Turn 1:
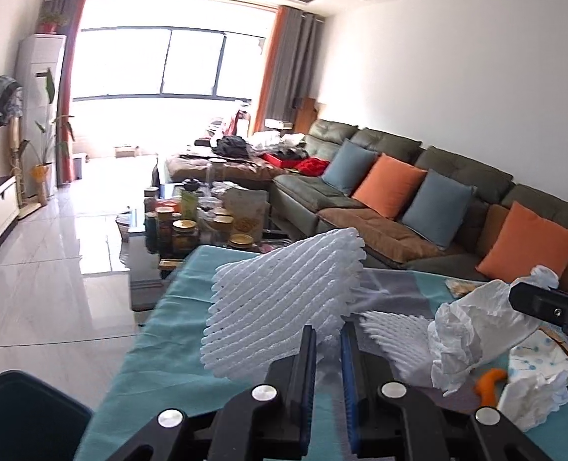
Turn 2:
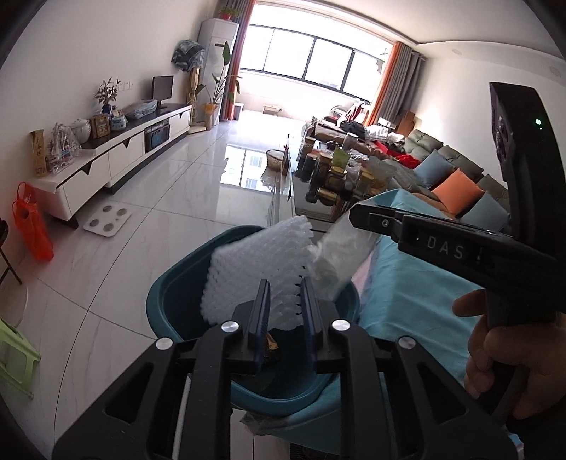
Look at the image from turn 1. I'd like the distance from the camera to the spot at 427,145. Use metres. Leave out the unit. 2.1
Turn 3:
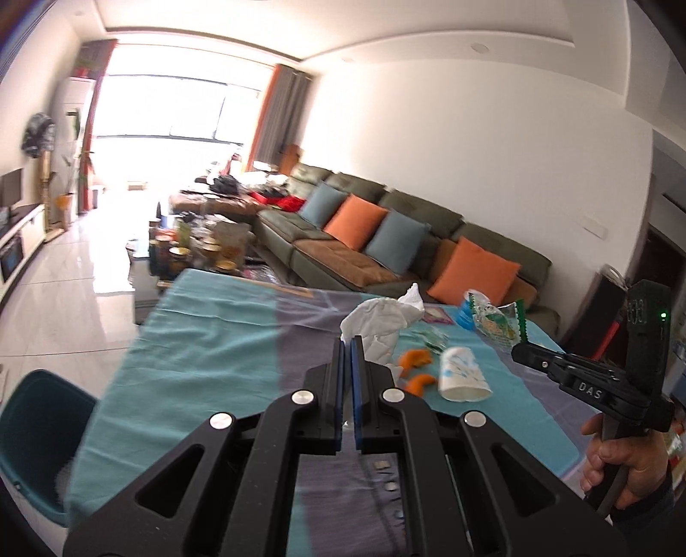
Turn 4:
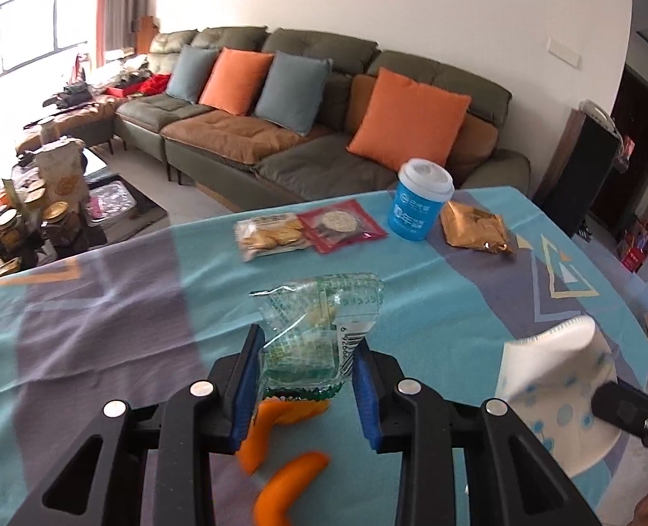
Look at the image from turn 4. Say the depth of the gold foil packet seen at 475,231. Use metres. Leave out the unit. 0.3
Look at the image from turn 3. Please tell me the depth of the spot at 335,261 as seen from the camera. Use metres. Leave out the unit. 1.6
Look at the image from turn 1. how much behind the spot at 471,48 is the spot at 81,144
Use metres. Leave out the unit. 2.3
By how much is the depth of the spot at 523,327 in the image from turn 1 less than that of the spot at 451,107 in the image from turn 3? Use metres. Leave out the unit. 1.6
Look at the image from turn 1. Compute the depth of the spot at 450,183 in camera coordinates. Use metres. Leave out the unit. 1.5
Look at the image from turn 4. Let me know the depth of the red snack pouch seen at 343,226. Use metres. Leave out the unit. 0.3
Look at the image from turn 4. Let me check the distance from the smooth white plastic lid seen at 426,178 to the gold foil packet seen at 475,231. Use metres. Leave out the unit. 0.1
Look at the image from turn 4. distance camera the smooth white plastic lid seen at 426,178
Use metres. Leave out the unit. 0.3
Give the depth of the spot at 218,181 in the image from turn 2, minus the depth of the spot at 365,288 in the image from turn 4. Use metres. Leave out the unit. 1.6
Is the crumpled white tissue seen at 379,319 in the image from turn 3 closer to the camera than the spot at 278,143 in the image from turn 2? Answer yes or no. Yes.
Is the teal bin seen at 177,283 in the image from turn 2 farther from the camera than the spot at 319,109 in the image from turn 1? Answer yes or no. No.
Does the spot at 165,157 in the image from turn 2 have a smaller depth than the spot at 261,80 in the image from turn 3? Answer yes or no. Yes.
